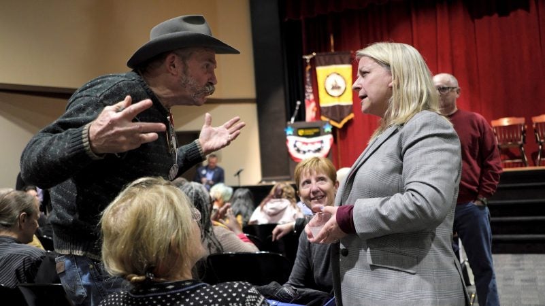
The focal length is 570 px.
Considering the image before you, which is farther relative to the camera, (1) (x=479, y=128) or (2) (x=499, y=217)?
(2) (x=499, y=217)

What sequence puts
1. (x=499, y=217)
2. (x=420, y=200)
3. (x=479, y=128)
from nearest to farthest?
(x=420, y=200) → (x=479, y=128) → (x=499, y=217)

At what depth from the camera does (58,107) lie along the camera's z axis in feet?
32.0

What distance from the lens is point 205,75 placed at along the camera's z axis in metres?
1.99

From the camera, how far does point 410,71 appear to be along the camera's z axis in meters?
1.90

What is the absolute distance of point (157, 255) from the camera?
1.33 meters

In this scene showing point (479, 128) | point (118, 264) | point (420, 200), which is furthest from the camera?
point (479, 128)

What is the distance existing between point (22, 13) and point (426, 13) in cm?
752

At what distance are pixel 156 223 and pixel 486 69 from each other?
11.0 metres

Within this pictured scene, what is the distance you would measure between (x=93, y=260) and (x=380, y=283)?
885mm

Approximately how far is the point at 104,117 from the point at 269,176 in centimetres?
987

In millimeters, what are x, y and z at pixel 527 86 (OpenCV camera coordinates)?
(4891, -1272, 10859)

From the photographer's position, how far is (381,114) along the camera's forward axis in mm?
2023

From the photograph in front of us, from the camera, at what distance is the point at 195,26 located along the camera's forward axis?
202 centimetres

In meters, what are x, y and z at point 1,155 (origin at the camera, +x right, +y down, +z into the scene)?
(-4.06, 0.04, 8.48)

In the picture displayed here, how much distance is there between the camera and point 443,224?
1821mm

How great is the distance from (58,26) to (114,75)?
7616 mm

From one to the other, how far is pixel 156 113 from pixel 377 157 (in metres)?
0.75

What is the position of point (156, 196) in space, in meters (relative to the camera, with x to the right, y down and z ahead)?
(-0.28, 0.11, 1.36)

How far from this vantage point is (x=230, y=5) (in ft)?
38.1

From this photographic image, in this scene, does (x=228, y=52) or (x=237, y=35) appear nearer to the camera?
(x=228, y=52)

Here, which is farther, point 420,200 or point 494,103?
point 494,103

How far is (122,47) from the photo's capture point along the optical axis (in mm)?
9750
